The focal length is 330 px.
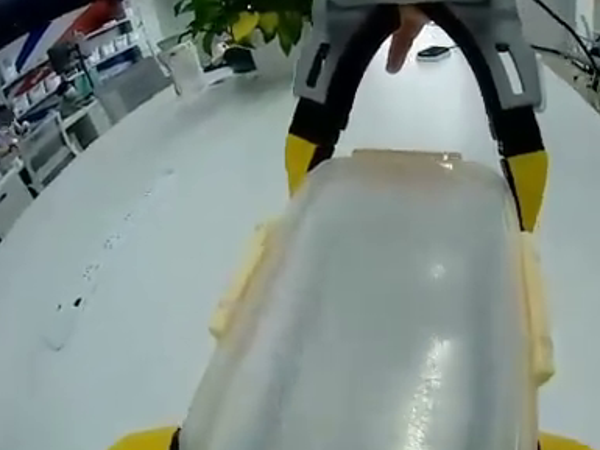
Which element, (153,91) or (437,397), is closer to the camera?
(437,397)

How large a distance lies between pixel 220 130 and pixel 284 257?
0.420 m

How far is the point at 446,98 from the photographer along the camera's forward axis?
0.410m

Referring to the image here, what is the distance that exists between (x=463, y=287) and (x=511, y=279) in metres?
0.017

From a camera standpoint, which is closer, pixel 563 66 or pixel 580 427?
pixel 580 427

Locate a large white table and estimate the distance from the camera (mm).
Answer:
[83,302], 272 mm

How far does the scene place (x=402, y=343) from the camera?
84mm

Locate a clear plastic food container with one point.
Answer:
[379, 365]

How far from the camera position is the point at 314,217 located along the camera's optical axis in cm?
12.8

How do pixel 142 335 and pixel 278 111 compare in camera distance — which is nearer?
pixel 142 335

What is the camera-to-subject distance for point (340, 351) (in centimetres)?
8.7

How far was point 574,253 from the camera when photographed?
6.86 inches

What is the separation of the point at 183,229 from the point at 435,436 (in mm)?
285

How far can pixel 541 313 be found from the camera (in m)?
0.079

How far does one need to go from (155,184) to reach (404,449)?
1.379 ft

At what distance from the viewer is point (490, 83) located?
127 mm

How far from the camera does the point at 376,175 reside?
0.456ft

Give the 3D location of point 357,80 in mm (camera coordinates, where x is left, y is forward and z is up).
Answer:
(-28, 170, 82)

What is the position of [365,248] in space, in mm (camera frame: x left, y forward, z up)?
(-22, 110, -8)
